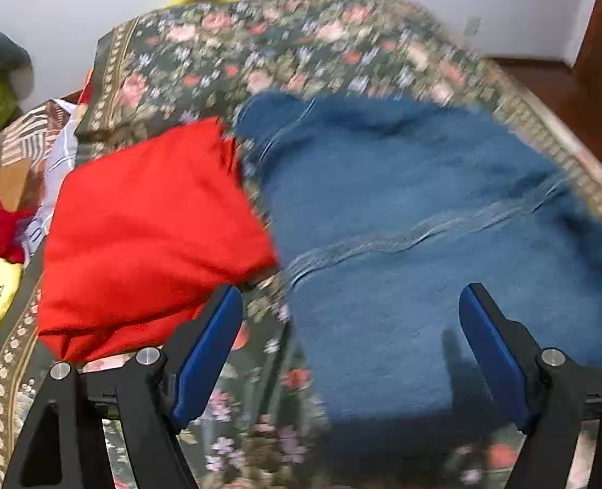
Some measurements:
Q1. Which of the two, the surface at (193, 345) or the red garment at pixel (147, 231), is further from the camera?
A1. Of the surface at (193, 345) and the red garment at pixel (147, 231), the one with the larger depth is the red garment at pixel (147, 231).

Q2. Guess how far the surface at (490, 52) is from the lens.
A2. Along the camera's viewing axis, the surface at (490, 52) is 1.379 metres out.

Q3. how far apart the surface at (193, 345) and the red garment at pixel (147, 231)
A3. A string stretched from the surface at (193, 345) to the red garment at pixel (147, 231) would measure 0.223 metres.

